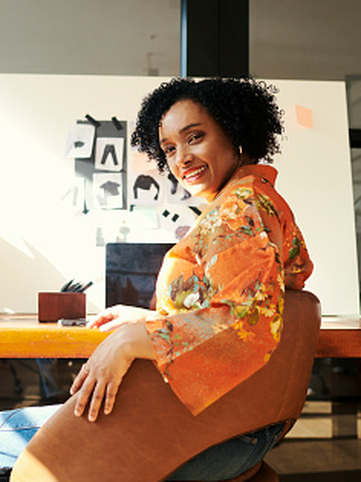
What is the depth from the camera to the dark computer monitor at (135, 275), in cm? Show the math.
Edges: (105, 246), (173, 246)
Actual size across the view ≈ 21.8 cm
Size in the image = 173 − 105 = 68 px
Focal length ≈ 560 px
Depth = focal length × actual size / size in the image = 560 × 21.8 / 68 = 179.5 cm
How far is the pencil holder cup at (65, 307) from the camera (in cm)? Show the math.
Edges: (37, 307), (86, 307)
Actual size across the view ≈ 13.9 cm
Size in the image = 86 − 37 = 49 px
Depth = focal length × actual size / size in the image = 560 × 13.9 / 49 = 158.9 cm
